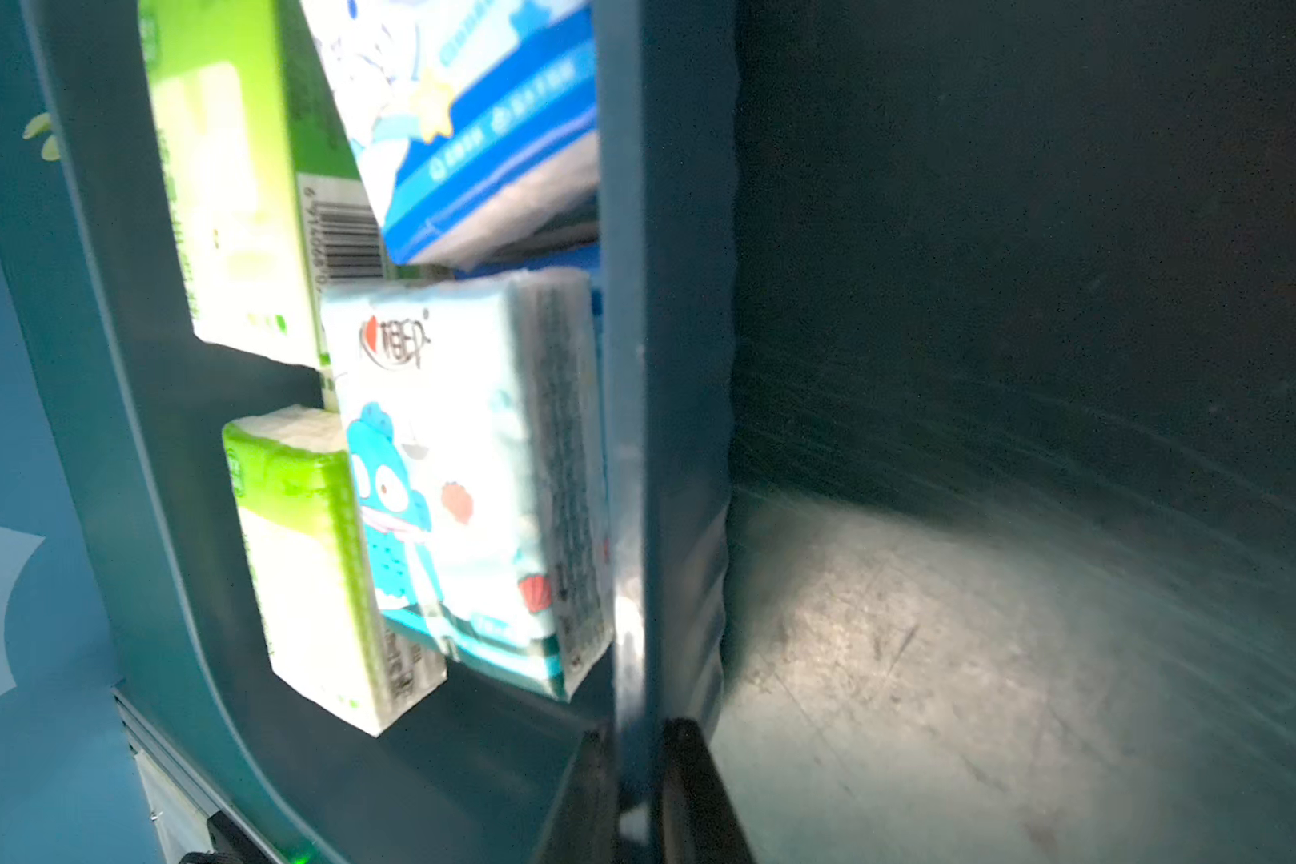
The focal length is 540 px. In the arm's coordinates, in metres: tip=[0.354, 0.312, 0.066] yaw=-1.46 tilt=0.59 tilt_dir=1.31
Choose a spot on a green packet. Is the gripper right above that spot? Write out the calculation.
Green packet: pixel (334, 649)
Spot straight below the gripper: (730, 618)
Error right in the picture ≈ -0.086 m
Error up in the picture ≈ -0.008 m
Picture right, in the arm's axes = (cos(yaw), sin(yaw)) = (cos(-1.46), sin(-1.46)) = (0.111, -0.994)
Picture up, in the arm's axes = (-sin(yaw), cos(yaw)) = (0.994, 0.111)
Move = error right × picture right + error up × picture up = -0.086 × (0.111, -0.994) + (-0.008) × (0.994, 0.111) = (-0.017, 0.085) m
Goal = tip + move = (0.354, 0.312) + (-0.017, 0.085) = (0.337, 0.397) m
Length of the move = √((-0.017)² + 0.085²) = 0.087 m
Lined up (within 0.02 m)? 0.087 ≥ 0.02, so no
